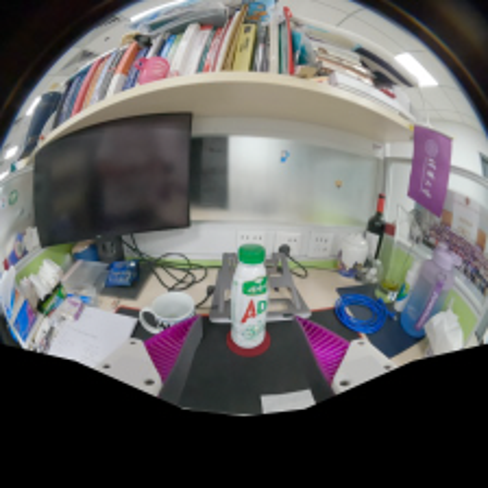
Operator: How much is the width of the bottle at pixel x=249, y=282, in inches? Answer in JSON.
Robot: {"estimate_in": 2.2}
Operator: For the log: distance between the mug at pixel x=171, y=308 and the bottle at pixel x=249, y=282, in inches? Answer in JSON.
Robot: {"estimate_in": 6.8}
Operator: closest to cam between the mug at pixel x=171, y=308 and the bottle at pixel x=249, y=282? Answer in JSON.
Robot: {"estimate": "bottle"}
